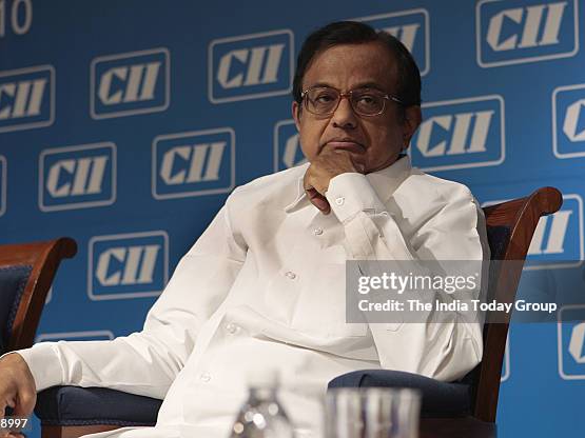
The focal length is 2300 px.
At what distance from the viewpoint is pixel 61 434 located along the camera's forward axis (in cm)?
466

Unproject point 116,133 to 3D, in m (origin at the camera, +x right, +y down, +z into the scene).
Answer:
(-0.70, -0.34, 9.10)

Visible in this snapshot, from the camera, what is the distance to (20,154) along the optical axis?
951 centimetres

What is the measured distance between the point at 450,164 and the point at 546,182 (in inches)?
17.9

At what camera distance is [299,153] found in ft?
27.2

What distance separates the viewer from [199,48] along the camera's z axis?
8851 millimetres

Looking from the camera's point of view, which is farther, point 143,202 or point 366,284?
point 143,202

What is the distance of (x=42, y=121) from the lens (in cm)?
947

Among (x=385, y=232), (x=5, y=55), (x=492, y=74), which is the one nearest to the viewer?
(x=385, y=232)

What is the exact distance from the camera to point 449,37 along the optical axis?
789cm

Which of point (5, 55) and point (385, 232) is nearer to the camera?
point (385, 232)

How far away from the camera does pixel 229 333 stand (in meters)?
4.70

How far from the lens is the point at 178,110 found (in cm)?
887

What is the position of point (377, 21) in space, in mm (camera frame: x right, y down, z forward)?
(304, -703, 8165)

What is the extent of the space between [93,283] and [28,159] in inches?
29.1

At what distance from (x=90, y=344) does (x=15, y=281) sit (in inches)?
48.2

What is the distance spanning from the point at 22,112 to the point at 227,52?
1235 mm

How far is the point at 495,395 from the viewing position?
450 cm

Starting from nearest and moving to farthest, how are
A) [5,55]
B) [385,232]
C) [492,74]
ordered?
1. [385,232]
2. [492,74]
3. [5,55]

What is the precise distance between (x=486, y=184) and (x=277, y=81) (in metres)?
1.19

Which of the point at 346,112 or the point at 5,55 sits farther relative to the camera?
the point at 5,55

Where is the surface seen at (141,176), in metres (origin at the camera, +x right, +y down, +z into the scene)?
(-0.59, -0.17, 8.92)

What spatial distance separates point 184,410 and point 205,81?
4.38 meters
